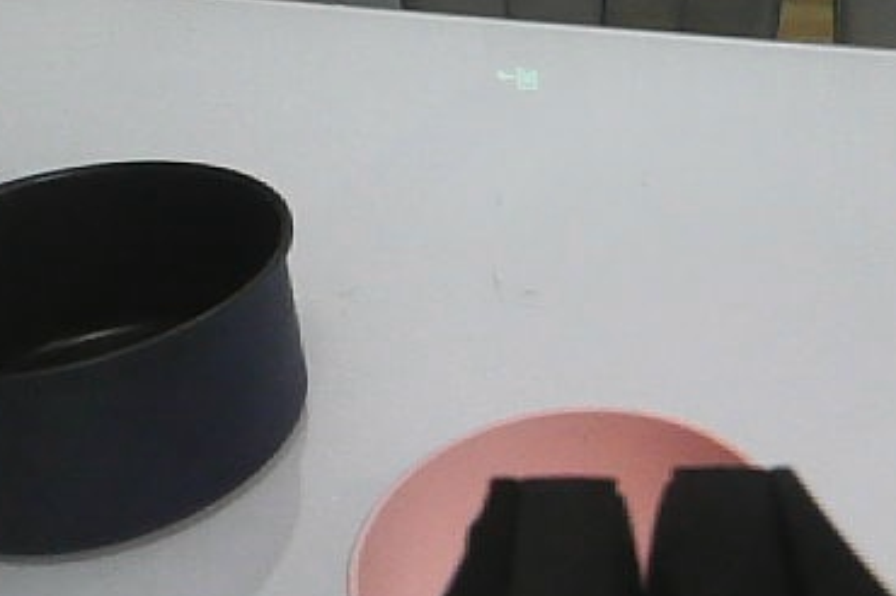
### what sideways move puts the gripper in line with the dark pot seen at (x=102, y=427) (metres)? Round it.
0.18 m to the left

### Should the TCP slide left or right to align with the pink bowl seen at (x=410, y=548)?
Left

### Given the gripper's current pointing direction, how far ahead of the fingertips is the dark pot (metres)? Round it.
About 0.26 m

